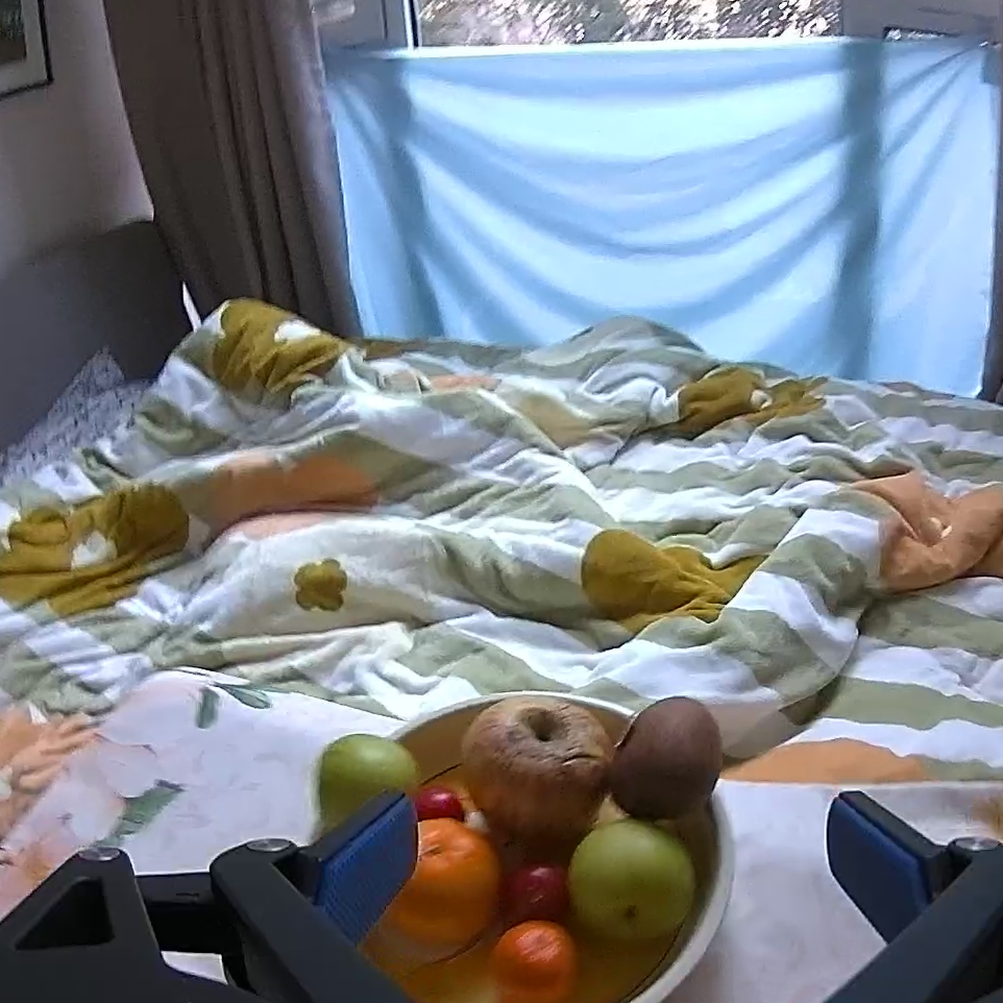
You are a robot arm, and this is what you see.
Does the brown kiwi lie within pixel columns 0 to width / 2?
no
If you cut the photo in half but wanted to keep the part of the cream bowl @ column 716, row 875, which half would you throw away, left or right?
left
